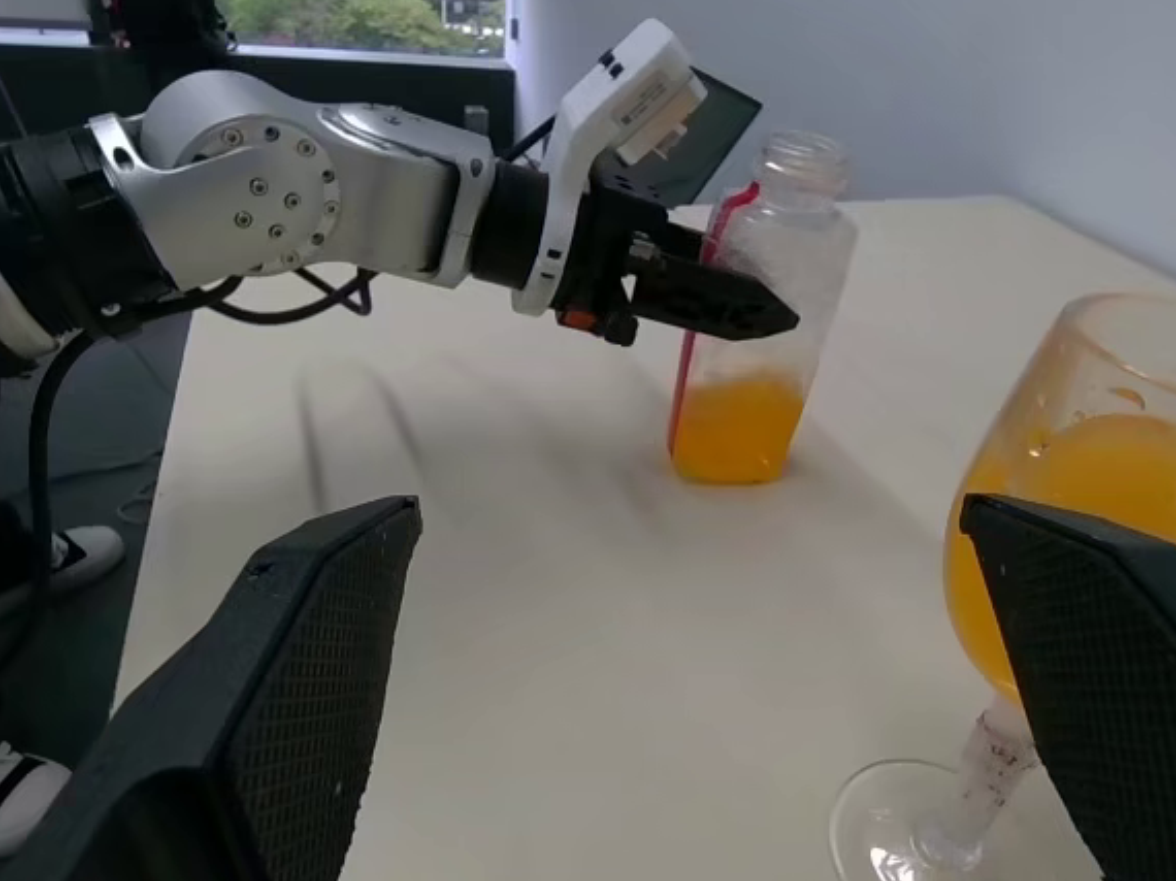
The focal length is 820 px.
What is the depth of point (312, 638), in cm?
7.0
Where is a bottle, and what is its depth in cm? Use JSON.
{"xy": [782, 232], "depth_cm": 31.7}
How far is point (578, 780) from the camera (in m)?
0.255
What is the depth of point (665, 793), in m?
0.254
